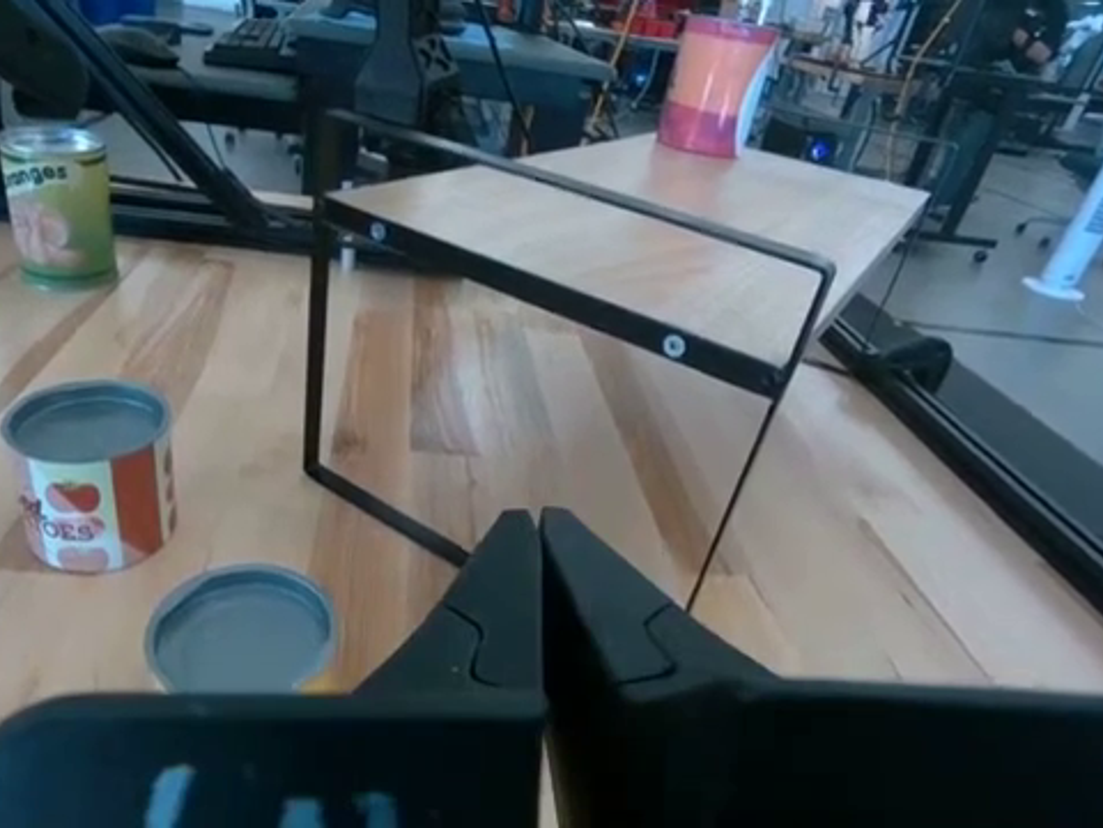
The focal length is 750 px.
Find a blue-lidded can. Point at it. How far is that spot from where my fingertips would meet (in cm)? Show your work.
Where the fingertips would meet: at (522, 548), depth ≈ 10.9 cm
Blue-lidded can: at (237, 626), depth ≈ 26.9 cm
Forward = object depth - fingertip depth = 26.9 - 10.9 = 16.0 cm
Right of the fingertips ≈ -8.7 cm
Down from the fingertips ≈ 5.6 cm
Straight-line distance = √(forward² + right² + down²) = √(16.0² + (-8.7)² + 5.6²) = 19.1 cm
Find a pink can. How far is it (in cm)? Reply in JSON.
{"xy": [722, 79], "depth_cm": 50.0}
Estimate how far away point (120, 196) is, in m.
0.674
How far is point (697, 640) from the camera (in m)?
0.067
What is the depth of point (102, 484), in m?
0.293
